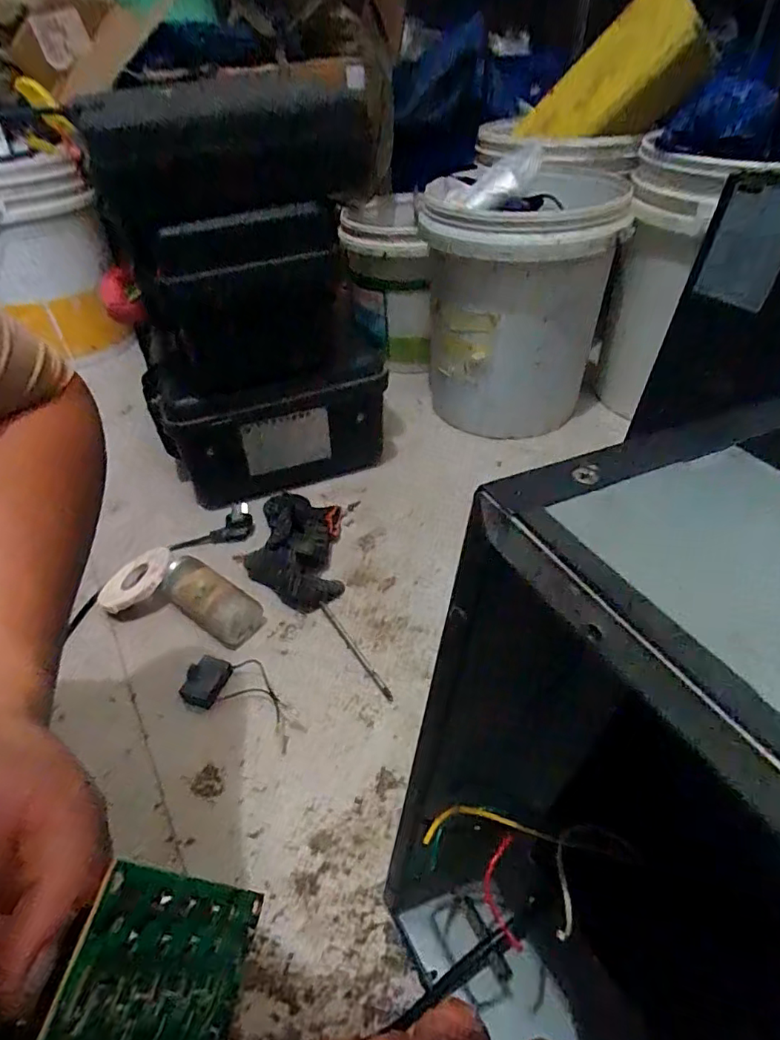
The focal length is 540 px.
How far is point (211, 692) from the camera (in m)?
0.546
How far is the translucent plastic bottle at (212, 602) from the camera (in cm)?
62.4
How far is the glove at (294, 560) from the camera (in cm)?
69.8
